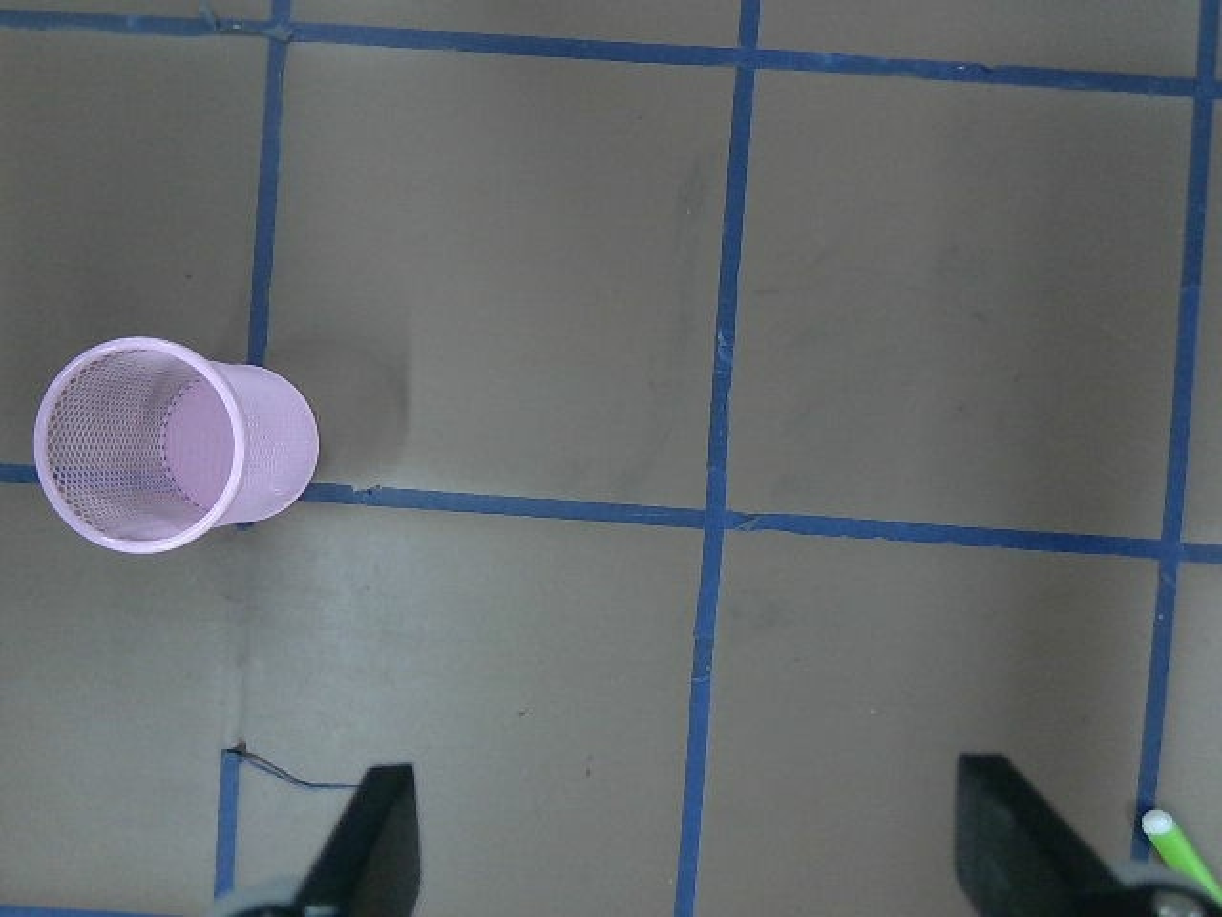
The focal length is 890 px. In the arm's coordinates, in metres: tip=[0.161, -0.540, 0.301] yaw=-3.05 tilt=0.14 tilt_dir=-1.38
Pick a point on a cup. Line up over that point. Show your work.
Cup: pixel (165, 444)
Spot straight below the gripper: (649, 587)
Offset right in the picture ≈ -0.253 m
Offset up in the picture ≈ 0.079 m
Picture right, in the arm's axes = (cos(yaw), sin(yaw)) = (cos(-3.05), sin(-3.05)) = (-0.996, -0.091)
Picture up, in the arm's axes = (-sin(yaw), cos(yaw)) = (0.091, -0.996)
Move = offset right × picture right + offset up × picture up = -0.253 × (-0.996, -0.091) + 0.079 × (0.091, -0.996) = (0.259, -0.056) m
Target = tip + move = (0.161, -0.540) + (0.259, -0.056) = (0.420, -0.596) m
Distance to move = √(0.259² + (-0.056)²) = 0.265 m
Lined up before the move (within 0.02 m)? 0.265 ≥ 0.02, so no
